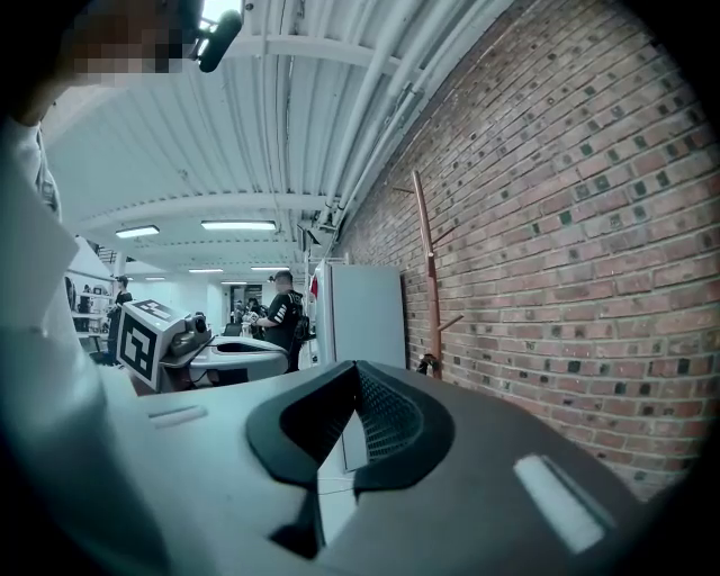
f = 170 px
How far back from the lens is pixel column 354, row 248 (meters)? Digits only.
2.353
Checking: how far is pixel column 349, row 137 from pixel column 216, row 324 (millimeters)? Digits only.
5022
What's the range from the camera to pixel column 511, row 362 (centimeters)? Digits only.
49.6
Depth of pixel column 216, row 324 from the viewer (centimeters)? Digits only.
359.2
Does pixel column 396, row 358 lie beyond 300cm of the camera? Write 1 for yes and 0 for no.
0
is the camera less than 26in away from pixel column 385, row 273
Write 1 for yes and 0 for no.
0
